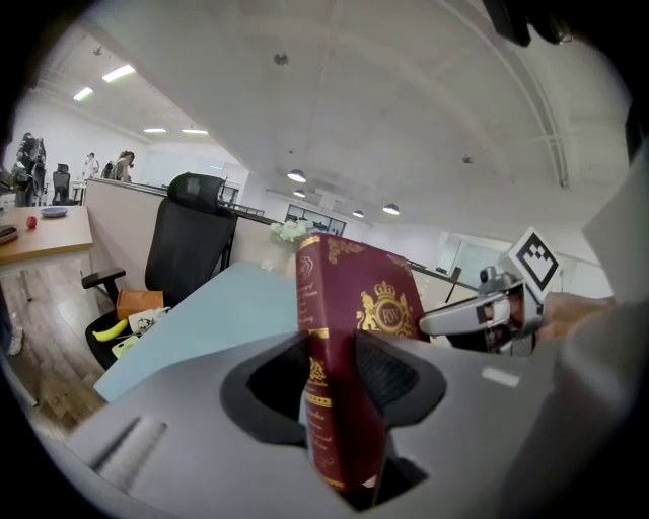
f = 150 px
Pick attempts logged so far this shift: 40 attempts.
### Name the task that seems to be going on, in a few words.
Gripping a dark red book

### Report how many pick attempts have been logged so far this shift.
40 attempts

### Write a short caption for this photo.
Gripper's view in a bright office

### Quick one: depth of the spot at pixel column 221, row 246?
0.60 meters

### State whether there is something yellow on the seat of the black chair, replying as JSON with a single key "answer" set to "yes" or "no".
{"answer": "yes"}

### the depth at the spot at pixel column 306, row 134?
3.09 meters

